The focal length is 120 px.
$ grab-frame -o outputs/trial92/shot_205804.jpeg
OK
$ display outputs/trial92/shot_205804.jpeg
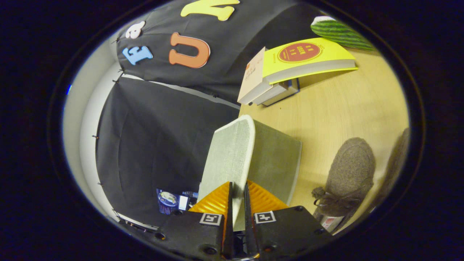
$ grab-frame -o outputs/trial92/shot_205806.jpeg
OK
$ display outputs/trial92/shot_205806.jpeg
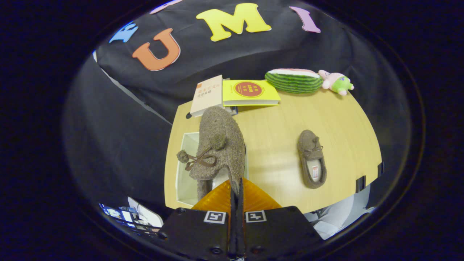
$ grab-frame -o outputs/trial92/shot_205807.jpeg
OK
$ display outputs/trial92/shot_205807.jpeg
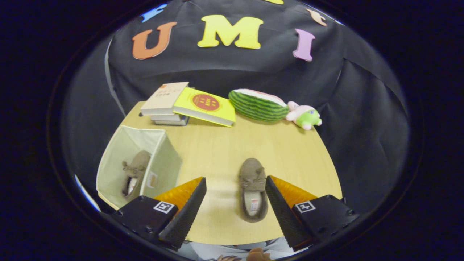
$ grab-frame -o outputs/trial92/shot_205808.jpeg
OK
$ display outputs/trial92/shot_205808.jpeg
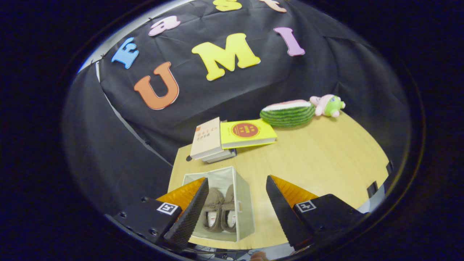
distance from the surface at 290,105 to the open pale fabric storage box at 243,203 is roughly 534 mm
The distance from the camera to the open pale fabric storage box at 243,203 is 289 mm.
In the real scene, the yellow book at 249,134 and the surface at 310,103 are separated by 408 mm, point to point.
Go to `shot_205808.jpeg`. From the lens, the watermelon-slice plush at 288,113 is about 534 mm away.
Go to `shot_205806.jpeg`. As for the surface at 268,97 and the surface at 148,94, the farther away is the surface at 148,94.
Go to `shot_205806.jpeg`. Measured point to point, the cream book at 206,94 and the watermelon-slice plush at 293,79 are 436 mm apart.
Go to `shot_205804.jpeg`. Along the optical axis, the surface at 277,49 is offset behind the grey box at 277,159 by 105 mm.
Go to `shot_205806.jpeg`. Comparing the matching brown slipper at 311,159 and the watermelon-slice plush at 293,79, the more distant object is the watermelon-slice plush.
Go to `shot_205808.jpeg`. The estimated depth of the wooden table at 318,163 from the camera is 379 mm.
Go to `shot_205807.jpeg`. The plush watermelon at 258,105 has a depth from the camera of 501 mm.
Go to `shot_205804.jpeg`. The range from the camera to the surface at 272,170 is 177 mm.
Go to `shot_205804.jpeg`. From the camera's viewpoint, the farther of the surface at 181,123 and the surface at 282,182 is the surface at 181,123.
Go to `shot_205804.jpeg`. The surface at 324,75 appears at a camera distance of 218 mm.
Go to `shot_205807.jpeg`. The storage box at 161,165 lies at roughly 246 mm from the camera.
